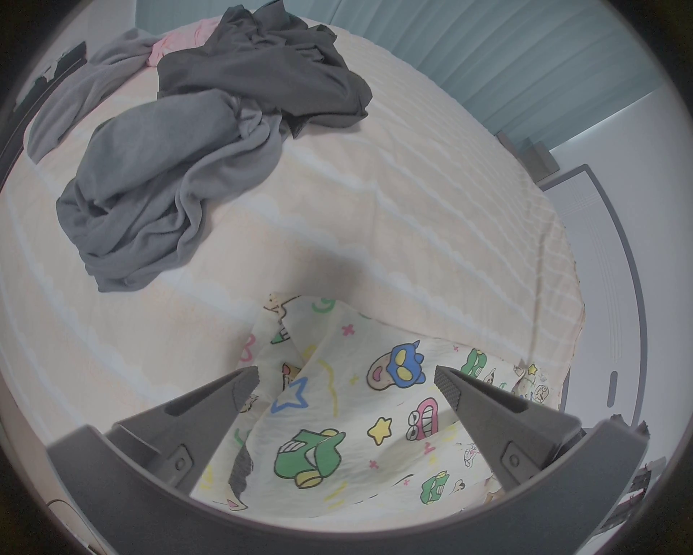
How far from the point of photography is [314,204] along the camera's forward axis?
0.16m

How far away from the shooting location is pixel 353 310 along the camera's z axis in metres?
0.15

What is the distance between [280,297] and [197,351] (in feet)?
0.23

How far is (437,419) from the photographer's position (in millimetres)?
143

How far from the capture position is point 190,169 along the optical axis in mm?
83

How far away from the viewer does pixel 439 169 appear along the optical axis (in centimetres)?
27.0

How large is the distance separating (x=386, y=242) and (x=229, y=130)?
0.16 meters

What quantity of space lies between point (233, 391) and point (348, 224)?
14.9 cm

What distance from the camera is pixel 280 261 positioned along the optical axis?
5.35 inches

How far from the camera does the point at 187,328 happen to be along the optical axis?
0.327ft

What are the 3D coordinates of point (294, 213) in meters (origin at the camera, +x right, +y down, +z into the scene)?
(-0.043, -0.053, 0.148)

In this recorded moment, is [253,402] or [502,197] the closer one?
[253,402]

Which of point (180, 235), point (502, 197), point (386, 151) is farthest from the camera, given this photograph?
point (502, 197)

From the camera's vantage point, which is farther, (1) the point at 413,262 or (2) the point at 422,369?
(1) the point at 413,262

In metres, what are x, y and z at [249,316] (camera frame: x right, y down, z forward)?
(-0.066, 0.027, 0.119)

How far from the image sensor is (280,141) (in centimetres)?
14.1

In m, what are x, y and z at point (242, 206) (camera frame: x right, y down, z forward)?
(-0.083, -0.057, 0.132)

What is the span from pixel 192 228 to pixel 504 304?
0.41 metres

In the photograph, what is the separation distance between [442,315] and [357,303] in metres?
0.10

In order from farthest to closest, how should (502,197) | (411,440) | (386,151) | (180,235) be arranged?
(502,197)
(386,151)
(411,440)
(180,235)

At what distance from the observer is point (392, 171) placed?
0.21 m

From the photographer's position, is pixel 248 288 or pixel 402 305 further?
pixel 402 305

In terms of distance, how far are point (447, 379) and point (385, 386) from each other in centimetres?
6.1
